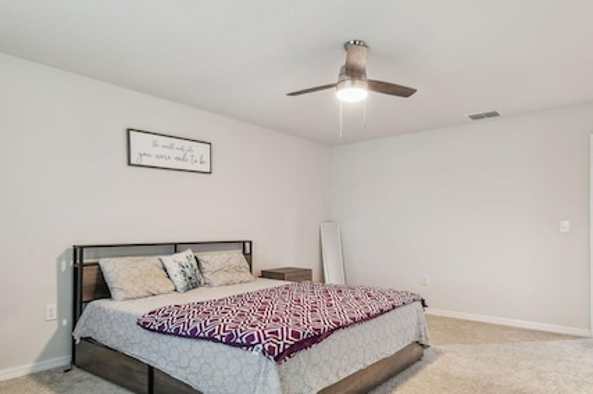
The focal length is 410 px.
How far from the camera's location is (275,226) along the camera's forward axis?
18.0ft

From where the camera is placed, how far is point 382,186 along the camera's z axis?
236 inches

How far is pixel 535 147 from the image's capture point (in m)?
4.79

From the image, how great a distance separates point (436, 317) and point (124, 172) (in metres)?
4.13

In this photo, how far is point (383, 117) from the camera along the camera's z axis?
16.3ft

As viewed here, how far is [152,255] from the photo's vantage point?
394cm

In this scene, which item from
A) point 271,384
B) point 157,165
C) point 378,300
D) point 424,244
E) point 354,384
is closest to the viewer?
point 271,384

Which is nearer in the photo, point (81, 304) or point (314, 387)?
point (314, 387)

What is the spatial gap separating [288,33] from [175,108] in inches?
76.3

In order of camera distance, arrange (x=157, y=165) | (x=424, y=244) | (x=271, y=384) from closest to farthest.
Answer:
(x=271, y=384)
(x=157, y=165)
(x=424, y=244)

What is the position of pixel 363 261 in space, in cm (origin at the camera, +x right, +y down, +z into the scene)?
(100, 99, 613)

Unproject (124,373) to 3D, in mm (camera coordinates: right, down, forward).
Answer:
(-1236, 1269, 2767)

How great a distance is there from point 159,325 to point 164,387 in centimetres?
42

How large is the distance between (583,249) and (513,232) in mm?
697

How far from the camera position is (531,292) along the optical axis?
4.73 meters

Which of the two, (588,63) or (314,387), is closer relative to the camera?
(314,387)

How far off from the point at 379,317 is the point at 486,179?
297cm

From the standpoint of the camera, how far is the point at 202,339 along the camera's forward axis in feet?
7.42

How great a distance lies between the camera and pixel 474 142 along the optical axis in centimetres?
522

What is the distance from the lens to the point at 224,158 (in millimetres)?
4819

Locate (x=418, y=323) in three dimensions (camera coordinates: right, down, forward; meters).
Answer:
(1.05, 1.10, 3.47)

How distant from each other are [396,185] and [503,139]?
1446 mm
